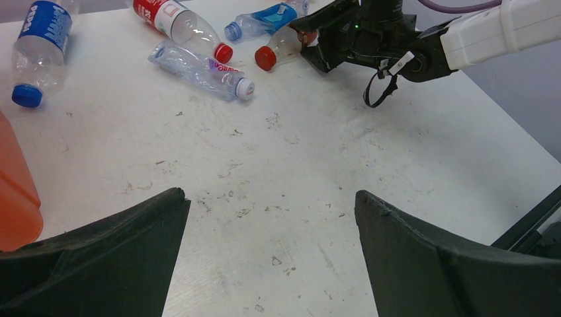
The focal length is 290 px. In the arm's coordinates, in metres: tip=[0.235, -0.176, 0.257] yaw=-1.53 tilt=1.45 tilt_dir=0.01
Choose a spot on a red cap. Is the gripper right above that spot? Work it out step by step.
Red cap: at (265, 57)
Where the gripper would land: (231, 278)
Gap right in the image: about 0.021 m
Gap up in the image: about 0.373 m
Image right, in the arm's axes = (cos(yaw), sin(yaw)) = (cos(-1.53), sin(-1.53)) = (0.041, -0.999)
Image up, in the arm's axes = (-sin(yaw), cos(yaw)) = (0.999, 0.041)
Move = gap right * image right + gap up * image up = 0.021 * (0.041, -0.999) + 0.373 * (0.999, 0.041) = (0.373, -0.006) m
Goal = tip + move = (0.235, -0.176) + (0.373, -0.006) = (0.608, -0.182) m
Distance to move = sqrt(0.373^2 + (-0.006)^2) = 0.373 m
Lined up (within 0.02 m)? 0.373 >= 0.02, so no
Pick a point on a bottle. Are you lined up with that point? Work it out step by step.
Bottle: at (213, 76)
Where the gripper would land: (231, 278)
Gap right in the image: about -0.063 m
Gap up in the image: about 0.310 m
Image right, in the arm's axes = (cos(yaw), sin(yaw)) = (cos(-1.53), sin(-1.53)) = (0.041, -0.999)
Image up, in the arm's axes = (-sin(yaw), cos(yaw)) = (0.999, 0.041)
Move = gap right * image right + gap up * image up = -0.063 * (0.041, -0.999) + 0.310 * (0.999, 0.041) = (0.307, 0.076) m
Goal = tip + move = (0.235, -0.176) + (0.307, 0.076) = (0.542, -0.100) m
Distance to move = sqrt(0.307^2 + 0.076^2) = 0.316 m
Lined up (within 0.02 m)? 0.316 >= 0.02, so no
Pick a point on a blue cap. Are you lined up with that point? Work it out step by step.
Blue cap: at (26, 94)
Where the gripper would land: (231, 278)
Gap right in the image: about -0.303 m
Gap up in the image: about 0.214 m
Image right, in the arm's axes = (cos(yaw), sin(yaw)) = (cos(-1.53), sin(-1.53)) = (0.041, -0.999)
Image up, in the arm's axes = (-sin(yaw), cos(yaw)) = (0.999, 0.041)
Move = gap right * image right + gap up * image up = -0.303 * (0.041, -0.999) + 0.214 * (0.999, 0.041) = (0.201, 0.311) m
Goal = tip + move = (0.235, -0.176) + (0.201, 0.311) = (0.436, 0.135) m
Distance to move = sqrt(0.201^2 + 0.311^2) = 0.370 m
Lined up (within 0.02 m)? 0.370 >= 0.02, so no
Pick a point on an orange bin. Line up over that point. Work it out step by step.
Orange bin: at (20, 203)
Where the gripper would land: (231, 278)
Gap right in the image: about -0.225 m
Gap up in the image: about 0.050 m
Image right, in the arm's axes = (cos(yaw), sin(yaw)) = (cos(-1.53), sin(-1.53)) = (0.041, -0.999)
Image up, in the arm's axes = (-sin(yaw), cos(yaw)) = (0.999, 0.041)
Move = gap right * image right + gap up * image up = -0.225 * (0.041, -0.999) + 0.050 * (0.999, 0.041) = (0.041, 0.227) m
Goal = tip + move = (0.235, -0.176) + (0.041, 0.227) = (0.276, 0.051) m
Distance to move = sqrt(0.041^2 + 0.227^2) = 0.231 m
Lined up before moving (within 0.02 m)? 0.231 >= 0.02, so no
